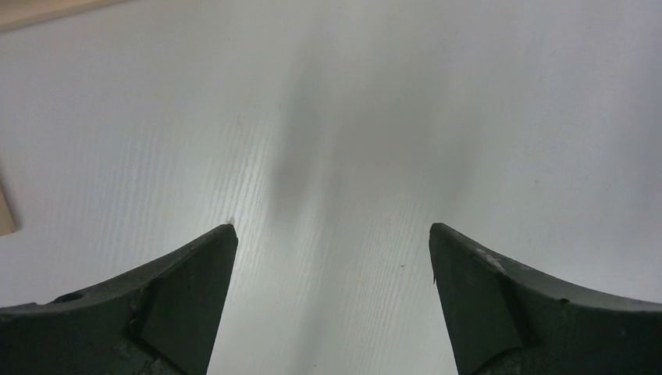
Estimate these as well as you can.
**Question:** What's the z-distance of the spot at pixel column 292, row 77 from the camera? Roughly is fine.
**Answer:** roughly 25 cm

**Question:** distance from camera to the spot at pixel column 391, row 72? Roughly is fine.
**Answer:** roughly 25 cm

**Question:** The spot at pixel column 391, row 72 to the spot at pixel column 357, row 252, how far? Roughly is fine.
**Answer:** roughly 14 cm

